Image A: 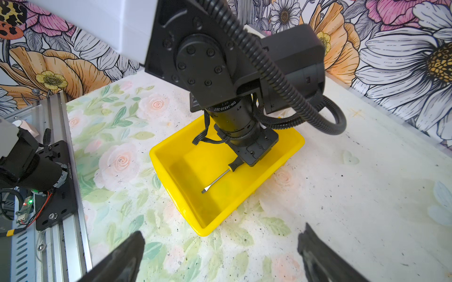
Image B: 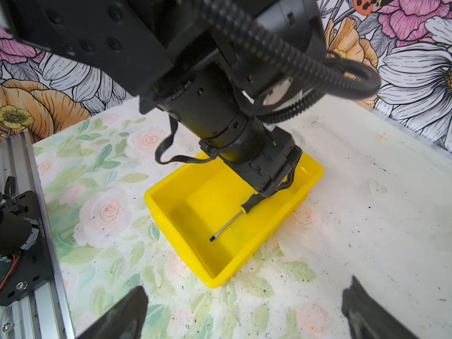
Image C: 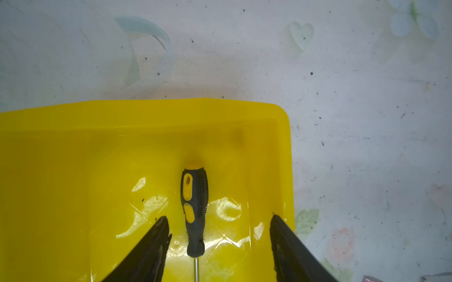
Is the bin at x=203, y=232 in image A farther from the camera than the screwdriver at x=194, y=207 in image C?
Yes
